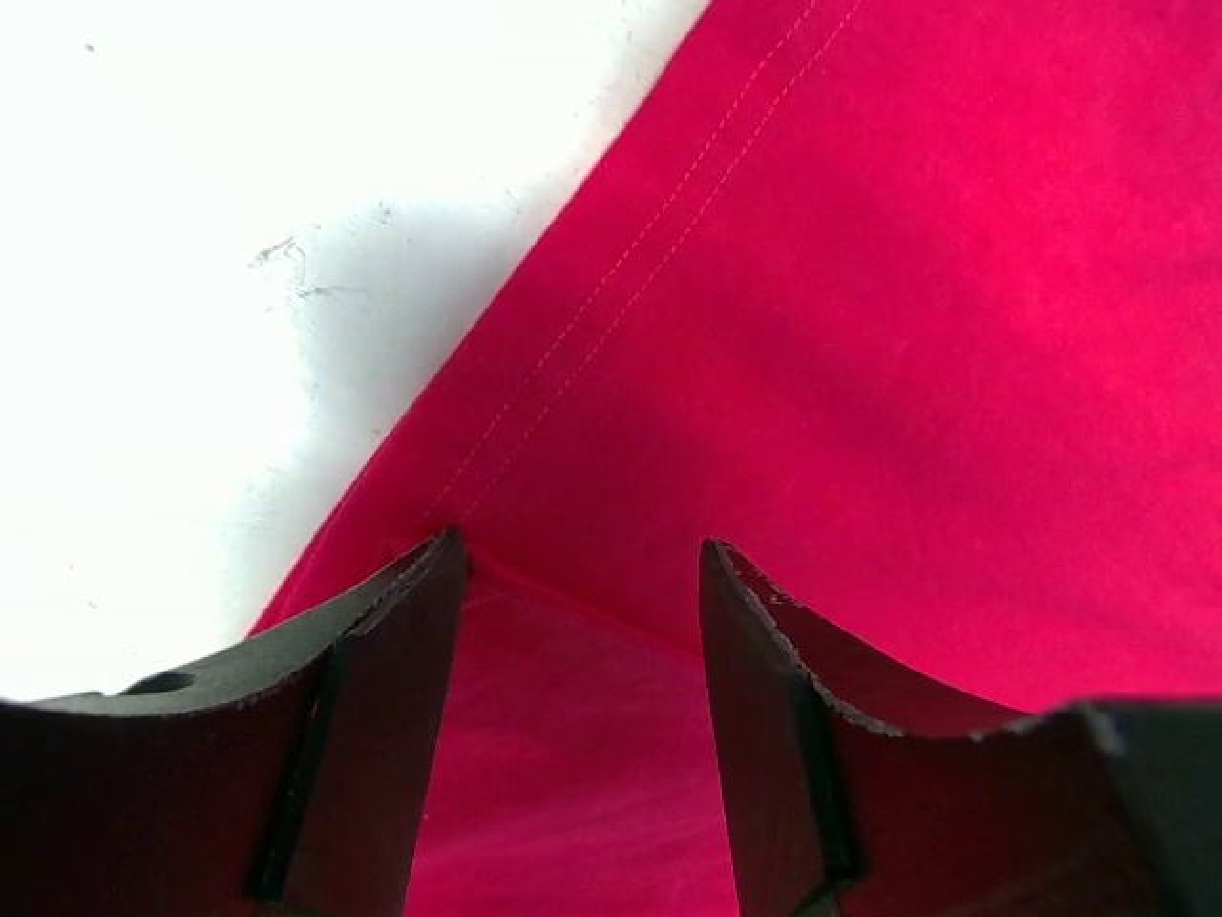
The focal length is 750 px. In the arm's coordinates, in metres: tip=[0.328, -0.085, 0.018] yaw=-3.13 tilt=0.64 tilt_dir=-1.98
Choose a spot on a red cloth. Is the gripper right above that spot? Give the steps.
Red cloth: at (867, 319)
Spot straight below the gripper: (566, 533)
Error right in the picture ≈ 0.065 m
Error up in the picture ≈ 0.044 m
Picture right, in the arm's axes = (cos(yaw), sin(yaw)) = (cos(-3.13), sin(-3.13)) = (-1.000, -0.012)
Picture up, in the arm's axes = (-sin(yaw), cos(yaw)) = (0.012, -1.000)
Move = error right × picture right + error up × picture up = 0.065 × (-1.000, -0.012) + 0.044 × (0.012, -1.000) = (-0.064, -0.045) m
Target = tip + move = (0.328, -0.085) + (-0.064, -0.045) = (0.264, -0.130) m
Length of the move = √((-0.064)² + (-0.045)²) = 0.078 m
Lined up (within 0.02 m)? 0.078 ≥ 0.02, so no
